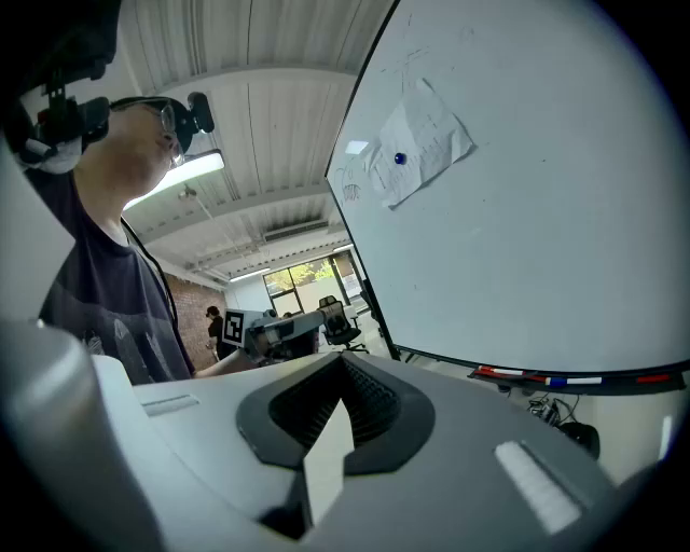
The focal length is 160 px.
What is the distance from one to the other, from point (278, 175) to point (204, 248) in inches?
76.79

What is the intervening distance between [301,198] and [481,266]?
2406 millimetres

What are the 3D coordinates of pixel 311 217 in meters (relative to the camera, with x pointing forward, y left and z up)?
(2.963, 0.702, 1.085)

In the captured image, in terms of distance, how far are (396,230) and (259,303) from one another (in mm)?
4148

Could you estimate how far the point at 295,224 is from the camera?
2.99 m

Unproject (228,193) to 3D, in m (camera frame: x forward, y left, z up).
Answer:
(1.714, 1.560, 1.052)

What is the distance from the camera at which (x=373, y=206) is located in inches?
21.72

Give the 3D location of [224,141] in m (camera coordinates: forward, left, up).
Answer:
(1.075, 1.178, 1.269)

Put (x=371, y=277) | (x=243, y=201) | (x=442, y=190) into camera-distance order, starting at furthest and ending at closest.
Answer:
(x=243, y=201), (x=371, y=277), (x=442, y=190)

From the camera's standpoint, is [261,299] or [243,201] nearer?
[243,201]

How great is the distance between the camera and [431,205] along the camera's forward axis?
0.36 meters

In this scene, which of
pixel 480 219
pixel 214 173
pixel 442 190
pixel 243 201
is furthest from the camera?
pixel 243 201

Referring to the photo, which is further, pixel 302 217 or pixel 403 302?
pixel 302 217

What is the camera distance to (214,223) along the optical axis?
1.96 meters

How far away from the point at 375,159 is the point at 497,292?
0.50 m

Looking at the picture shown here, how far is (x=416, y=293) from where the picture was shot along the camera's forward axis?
50.5cm

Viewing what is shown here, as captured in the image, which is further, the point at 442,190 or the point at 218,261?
the point at 218,261

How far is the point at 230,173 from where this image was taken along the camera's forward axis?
57.10 inches

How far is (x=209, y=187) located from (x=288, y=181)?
1.02 m

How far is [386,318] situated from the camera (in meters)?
0.72

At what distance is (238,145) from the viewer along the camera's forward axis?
3.907 feet

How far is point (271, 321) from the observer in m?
0.25

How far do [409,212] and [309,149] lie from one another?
187.7cm
